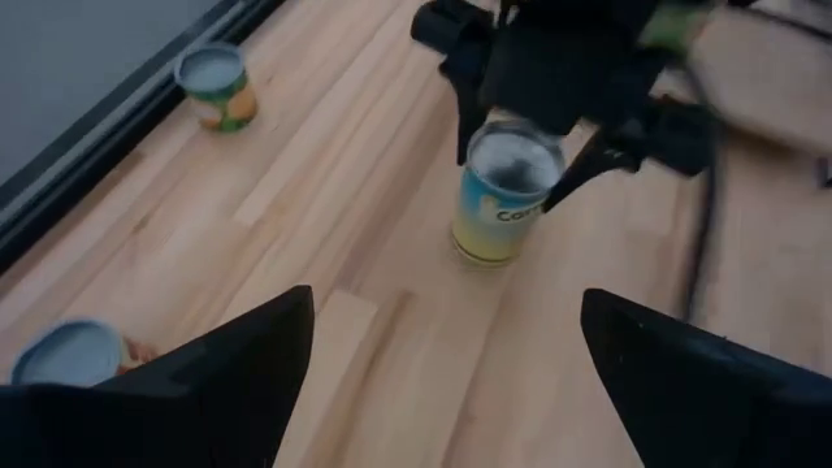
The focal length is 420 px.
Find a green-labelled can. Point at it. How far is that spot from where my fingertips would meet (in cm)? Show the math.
Where the fingertips would meet: pixel (457, 311), depth ≈ 11.0 cm
Green-labelled can: pixel (209, 70), depth ≈ 40.8 cm
Forward = object depth - fingertip depth = 40.8 - 11.0 = 29.8 cm
Right of the fingertips ≈ -21.4 cm
Down from the fingertips ≈ -18.2 cm
Distance = sqrt(forward^2 + right^2 + down^2) = sqrt(29.8^2 + (-21.4)^2 + (-18.2)^2) = 41.0 cm
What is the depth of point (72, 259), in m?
0.36
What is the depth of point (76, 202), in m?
0.39
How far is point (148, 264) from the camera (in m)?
0.37
